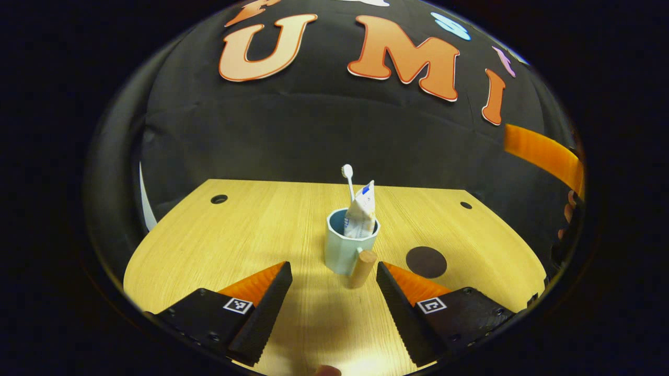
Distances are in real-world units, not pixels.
The spot at (341, 261) and the spot at (244, 269) sit about 18.7 centimetres from each other.
The spot at (333, 107) and the spot at (381, 311) sit about 57.3 centimetres from each other.
The spot at (307, 213) and the spot at (460, 222) sit about 49.1 centimetres from each other.
Seen from the camera, the spot at (381, 311) lies at a depth of 19.5 centimetres.
The distance between the camera and the spot at (244, 269) comes out to 25.4 centimetres.
The depth of the spot at (333, 107) is 44.7 centimetres.
